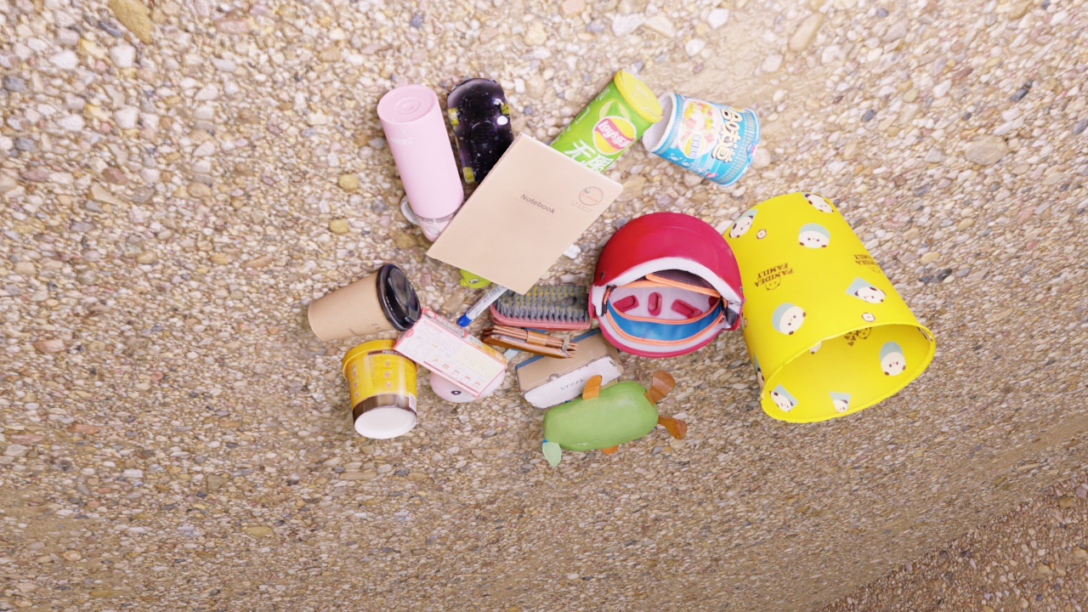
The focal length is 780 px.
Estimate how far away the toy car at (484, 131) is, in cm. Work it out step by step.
Edge pixels: (459, 83), (483, 179)
Physical size across the line of sight: about 11.1 cm
Apparent size = sqrt((483 - 459)^2 + (179 - 83)^2) = 99 px
Distance = focal length * physical size / apparent size = 780 * 11.1 / 99 = 87.5 cm
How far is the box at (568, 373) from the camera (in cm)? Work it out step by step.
Edge pixels: (521, 393), (616, 349)
Physical size across the line of sight: about 17.5 cm
Apparent size = sqrt((616 - 521)^2 + (393 - 349)^2) = 105 px
Distance = focal length * physical size / apparent size = 780 * 17.5 / 105 = 130.0 cm
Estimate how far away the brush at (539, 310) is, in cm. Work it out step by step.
Edge pixels: (489, 307), (587, 307)
Physical size across the line of sight: about 14.3 cm
Apparent size = 587 - 489 = 98 px
Distance = focal length * physical size / apparent size = 780 * 14.3 / 98 = 113.8 cm
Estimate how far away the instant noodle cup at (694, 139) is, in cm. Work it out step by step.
Edge pixels: (658, 100), (759, 141)
Physical size across the line of sight: about 12.8 cm
Apparent size = sqrt((759 - 658)^2 + (141 - 100)^2) = 109 px
Distance = focal length * physical size / apparent size = 780 * 12.8 / 109 = 91.6 cm
